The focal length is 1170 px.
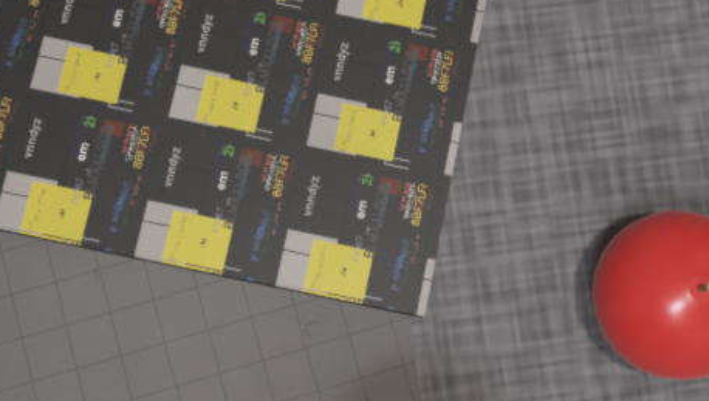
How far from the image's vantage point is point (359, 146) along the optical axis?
1.482ft

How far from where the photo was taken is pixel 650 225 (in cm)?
42.0

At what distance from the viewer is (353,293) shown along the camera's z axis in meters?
0.44

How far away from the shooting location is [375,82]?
455 millimetres

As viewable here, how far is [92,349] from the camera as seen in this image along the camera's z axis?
454mm

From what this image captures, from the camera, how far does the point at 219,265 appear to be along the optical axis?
0.44 m

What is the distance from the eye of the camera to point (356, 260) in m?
0.45

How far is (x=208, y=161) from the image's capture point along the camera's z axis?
17.71 inches

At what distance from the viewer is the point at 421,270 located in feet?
1.46

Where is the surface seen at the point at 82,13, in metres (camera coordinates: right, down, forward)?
(-0.106, -0.073, 0.457)
